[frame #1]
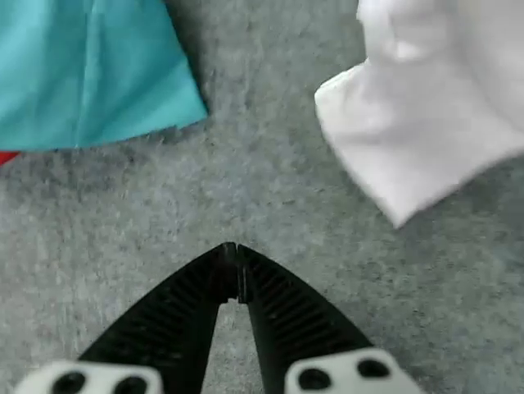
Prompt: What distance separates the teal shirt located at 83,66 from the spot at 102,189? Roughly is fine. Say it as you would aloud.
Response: Eighty millimetres.

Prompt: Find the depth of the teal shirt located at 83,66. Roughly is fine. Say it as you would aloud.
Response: One hundred ninety-three millimetres.

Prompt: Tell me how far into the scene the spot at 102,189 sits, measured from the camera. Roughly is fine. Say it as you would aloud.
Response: Two hundred forty-two millimetres.

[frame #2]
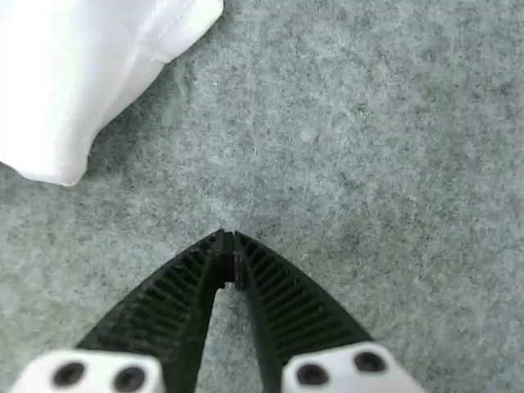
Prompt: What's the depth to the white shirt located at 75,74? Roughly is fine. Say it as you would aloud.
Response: One hundred twenty millimetres.

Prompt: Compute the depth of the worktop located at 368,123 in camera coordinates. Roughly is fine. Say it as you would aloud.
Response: One hundred forty-one millimetres.

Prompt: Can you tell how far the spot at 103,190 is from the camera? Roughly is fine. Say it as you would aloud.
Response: One hundred thirty-five millimetres.

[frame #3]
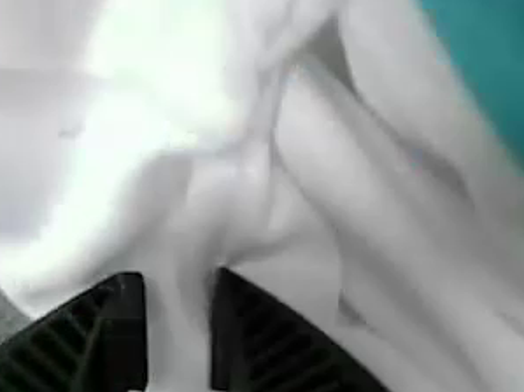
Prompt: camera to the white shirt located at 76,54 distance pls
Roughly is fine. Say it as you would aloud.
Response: One hundred seventeen millimetres.

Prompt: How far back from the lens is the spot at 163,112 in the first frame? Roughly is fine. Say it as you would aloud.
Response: Two hundred twenty-seven millimetres.

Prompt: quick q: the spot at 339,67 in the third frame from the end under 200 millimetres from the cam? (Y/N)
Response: N.

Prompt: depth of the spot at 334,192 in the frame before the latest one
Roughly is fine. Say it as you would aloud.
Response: One hundred thirty-nine millimetres.

